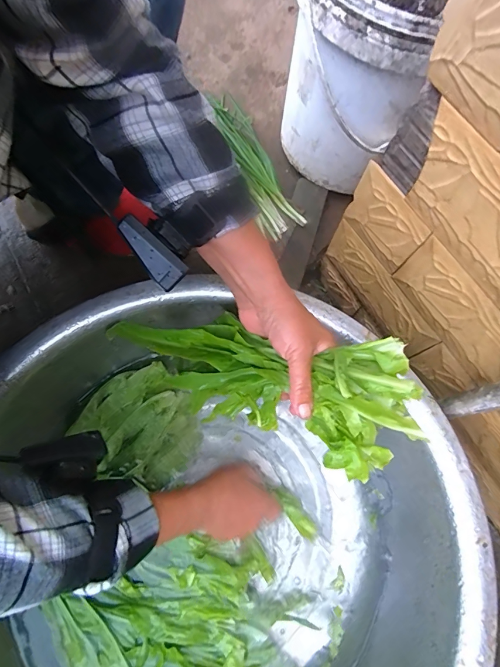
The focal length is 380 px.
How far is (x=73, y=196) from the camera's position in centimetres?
49.9

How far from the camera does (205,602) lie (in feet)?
1.395

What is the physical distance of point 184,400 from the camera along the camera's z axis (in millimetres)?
503

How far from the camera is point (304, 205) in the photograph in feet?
2.008

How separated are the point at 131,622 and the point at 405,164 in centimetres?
55.9

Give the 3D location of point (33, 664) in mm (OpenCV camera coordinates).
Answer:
(-229, 349, 397)

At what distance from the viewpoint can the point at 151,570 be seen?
1.430 ft

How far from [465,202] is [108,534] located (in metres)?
0.397

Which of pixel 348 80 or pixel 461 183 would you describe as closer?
pixel 461 183

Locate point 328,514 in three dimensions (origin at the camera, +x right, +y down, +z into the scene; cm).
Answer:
(10.1, 23.1, 48.2)

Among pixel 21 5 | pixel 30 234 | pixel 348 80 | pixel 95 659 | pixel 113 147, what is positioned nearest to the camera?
pixel 21 5

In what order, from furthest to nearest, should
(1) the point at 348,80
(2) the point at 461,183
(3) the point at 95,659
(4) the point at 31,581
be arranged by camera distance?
1. (1) the point at 348,80
2. (3) the point at 95,659
3. (2) the point at 461,183
4. (4) the point at 31,581

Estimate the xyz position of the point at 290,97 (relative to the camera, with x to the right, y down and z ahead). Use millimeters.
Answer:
(59, -348, 556)

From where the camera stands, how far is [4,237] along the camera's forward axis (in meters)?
0.597

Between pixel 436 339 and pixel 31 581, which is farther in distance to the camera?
pixel 436 339

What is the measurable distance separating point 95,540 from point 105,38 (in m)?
0.338

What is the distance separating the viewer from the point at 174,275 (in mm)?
329

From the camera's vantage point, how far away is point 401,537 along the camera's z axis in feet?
1.495

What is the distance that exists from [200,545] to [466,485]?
301 millimetres

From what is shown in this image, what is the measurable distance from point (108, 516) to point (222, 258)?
23.0 centimetres

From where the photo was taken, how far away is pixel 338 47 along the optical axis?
43.2 cm

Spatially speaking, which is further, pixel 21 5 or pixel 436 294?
pixel 436 294

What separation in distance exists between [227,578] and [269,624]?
0.068 m
